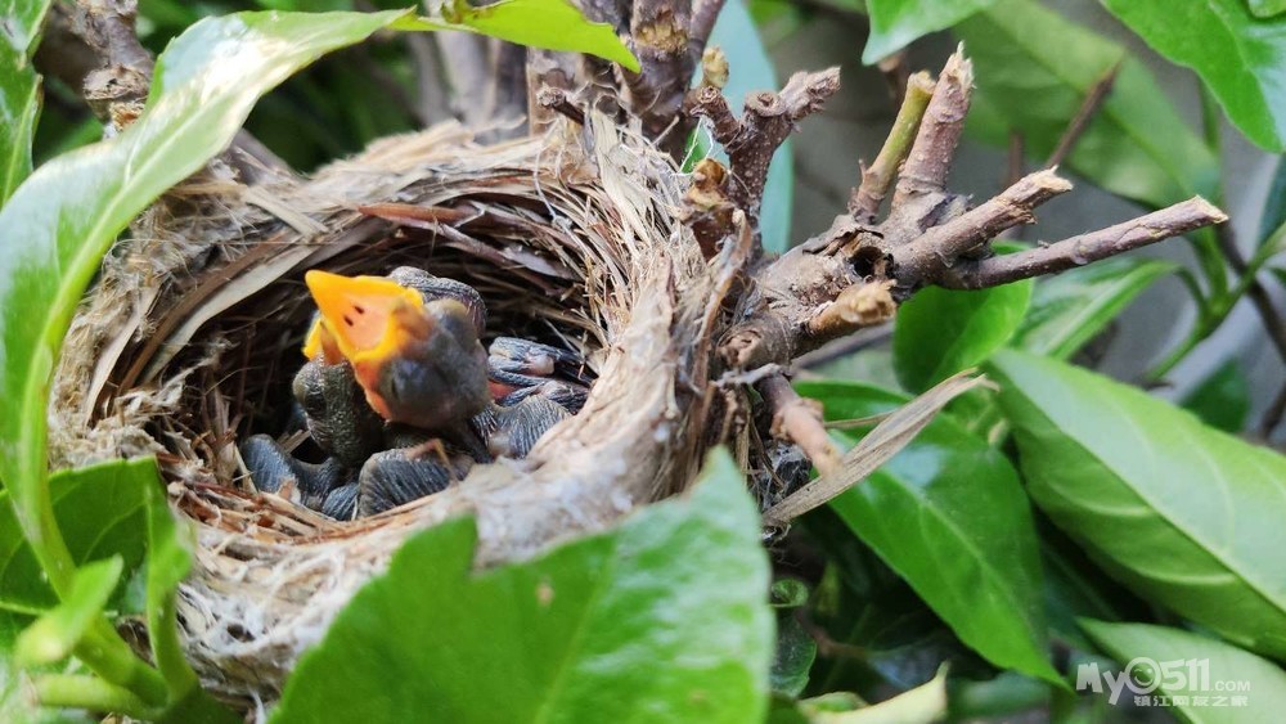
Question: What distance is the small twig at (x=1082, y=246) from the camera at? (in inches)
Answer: 6.6 in from the camera.

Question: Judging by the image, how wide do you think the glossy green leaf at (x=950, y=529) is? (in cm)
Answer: Approximately 2.8 cm.

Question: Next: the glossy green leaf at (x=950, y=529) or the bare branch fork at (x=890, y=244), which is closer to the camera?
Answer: The bare branch fork is in front.

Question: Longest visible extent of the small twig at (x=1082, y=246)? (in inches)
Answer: Best guess, 1.7 in.

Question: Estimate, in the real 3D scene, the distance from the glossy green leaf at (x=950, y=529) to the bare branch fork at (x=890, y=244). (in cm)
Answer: Looks like 6.3 cm.

